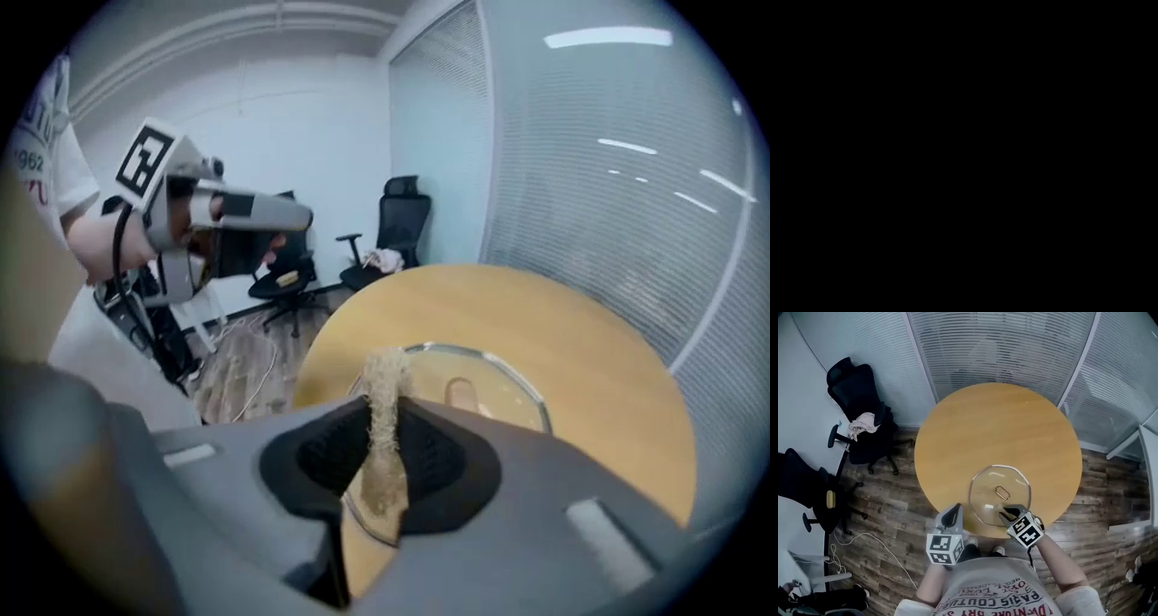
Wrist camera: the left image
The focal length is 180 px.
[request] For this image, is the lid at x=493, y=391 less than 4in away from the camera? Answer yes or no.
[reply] No.
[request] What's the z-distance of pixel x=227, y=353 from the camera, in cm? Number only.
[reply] 129.2
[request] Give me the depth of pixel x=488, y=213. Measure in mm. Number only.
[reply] 859
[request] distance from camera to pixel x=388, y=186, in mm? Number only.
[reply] 1339
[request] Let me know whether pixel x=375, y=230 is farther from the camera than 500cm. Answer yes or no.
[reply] No.
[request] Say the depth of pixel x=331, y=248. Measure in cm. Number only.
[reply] 187.9
